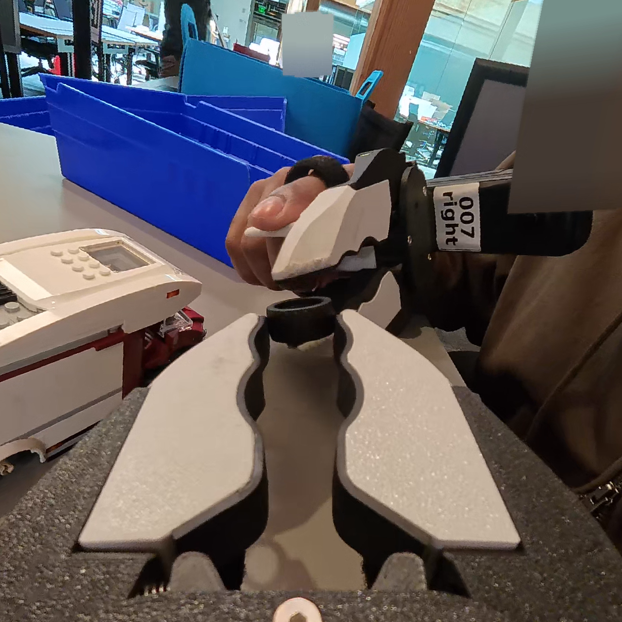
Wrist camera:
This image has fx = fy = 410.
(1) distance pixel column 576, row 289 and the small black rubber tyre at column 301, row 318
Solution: about 248 millimeters
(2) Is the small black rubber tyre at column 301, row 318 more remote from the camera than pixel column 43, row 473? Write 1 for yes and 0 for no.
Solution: 0
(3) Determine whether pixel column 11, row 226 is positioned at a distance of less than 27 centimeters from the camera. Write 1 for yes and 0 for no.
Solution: 0
